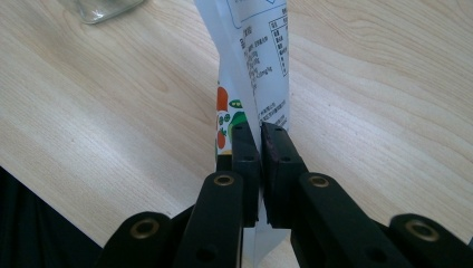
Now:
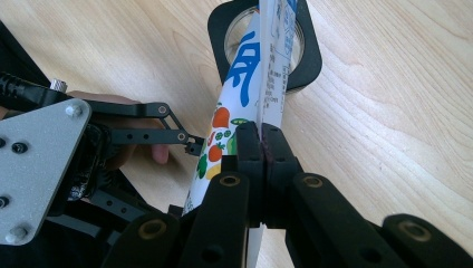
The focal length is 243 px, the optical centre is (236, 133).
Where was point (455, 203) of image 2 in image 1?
[356, 67]
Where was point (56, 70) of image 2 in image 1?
out of view
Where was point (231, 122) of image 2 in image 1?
moved
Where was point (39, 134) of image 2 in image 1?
out of view
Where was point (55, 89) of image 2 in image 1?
moved
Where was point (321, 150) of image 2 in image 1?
[195, 48]
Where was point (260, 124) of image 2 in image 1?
moved
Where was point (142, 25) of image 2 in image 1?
out of view
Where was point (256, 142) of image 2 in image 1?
on the gripper
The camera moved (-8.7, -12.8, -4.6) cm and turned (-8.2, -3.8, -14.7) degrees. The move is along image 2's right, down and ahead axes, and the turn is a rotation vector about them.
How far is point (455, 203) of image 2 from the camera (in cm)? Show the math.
Same point in image 1: (356, 67)
Lens distortion: small
Corrected for the turn = (356, 67) rotated by (8.2, 3.8, 14.7) degrees = (401, 63)
Shift in y = 63 − 203 = -140 px
Pixels from centre = 63 − 133 = -70 px
Depth = (focal length × move down − pixels from centre × move ahead) ÷ shift = (243 × (-12.8) − (-70) × (-4.6)) ÷ (-140) = (-3110.4 − 322) ÷ (-140) = -3432.4 ÷ (-140) = 24.5 cm
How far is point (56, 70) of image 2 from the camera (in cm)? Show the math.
Same point in image 1: out of view, so can't triangulate
Depth by eye ≈ 26.6 cm
